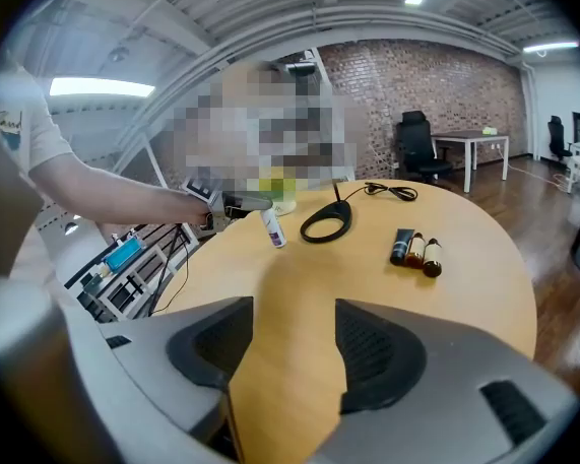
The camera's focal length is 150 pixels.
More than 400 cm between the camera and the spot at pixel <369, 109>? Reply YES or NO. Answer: NO.
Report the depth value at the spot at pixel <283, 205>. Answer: 62.5 cm.
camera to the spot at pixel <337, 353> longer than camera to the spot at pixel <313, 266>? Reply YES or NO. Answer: NO.
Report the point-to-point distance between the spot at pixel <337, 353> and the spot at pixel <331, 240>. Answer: 25.6 cm.
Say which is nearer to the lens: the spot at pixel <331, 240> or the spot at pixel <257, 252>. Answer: The spot at pixel <331, 240>.
